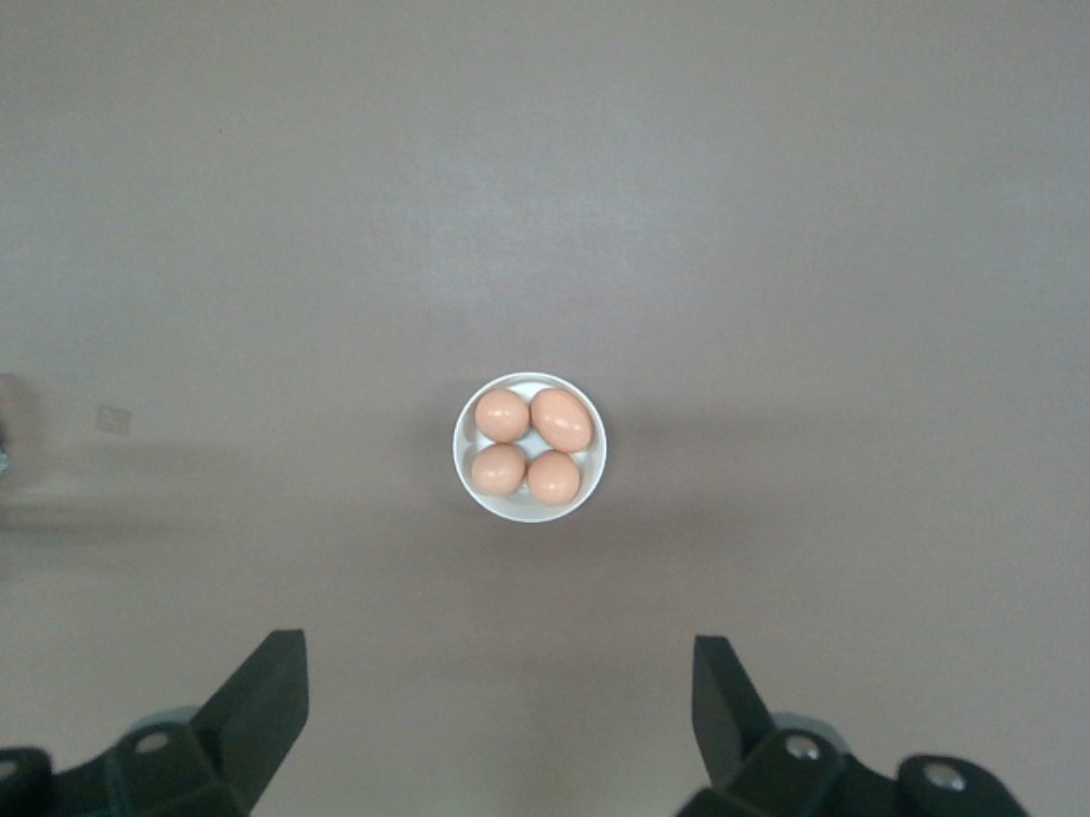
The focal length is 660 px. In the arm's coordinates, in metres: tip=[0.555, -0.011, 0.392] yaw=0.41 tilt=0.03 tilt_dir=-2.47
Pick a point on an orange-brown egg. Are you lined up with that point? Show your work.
Orange-brown egg: at (501, 416)
Going straight down, the gripper lands at: (546, 431)
Offset right in the image ≈ -0.034 m
Offset up in the image ≈ 0.014 m
Image right, in the arm's axes = (cos(yaw), sin(yaw)) = (cos(0.41), sin(0.41)) = (0.917, 0.399)
Image up, in the arm's axes = (-sin(yaw), cos(yaw)) = (-0.399, 0.917)
Move = offset right * image right + offset up * image up = -0.034 * (0.917, 0.399) + 0.014 * (-0.399, 0.917) = (-0.037, -0.001) m
New position = tip + move = (0.555, -0.011) + (-0.037, -0.001) = (0.518, -0.012) m
Distance to move = sqrt((-0.037)^2 + (-0.001)^2) = 0.037 m
Lined up (within 0.02 m)? 0.037 >= 0.02, so no
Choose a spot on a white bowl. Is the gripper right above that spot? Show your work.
White bowl: at (516, 506)
Going straight down, the gripper lands at: (546, 431)
Offset right in the image ≈ -0.024 m
Offset up in the image ≈ -0.061 m
Image right, in the arm's axes = (cos(yaw), sin(yaw)) = (cos(0.41), sin(0.41)) = (0.917, 0.399)
Image up, in the arm's axes = (-sin(yaw), cos(yaw)) = (-0.399, 0.917)
Move = offset right * image right + offset up * image up = -0.024 * (0.917, 0.399) + (-0.061) * (-0.399, 0.917) = (0.002, -0.066) m
New position = tip + move = (0.555, -0.011) + (0.002, -0.066) = (0.557, -0.077) m
Distance to move = sqrt(0.002^2 + (-0.066)^2) = 0.066 m
Lined up (within 0.02 m)? 0.066 >= 0.02, so no
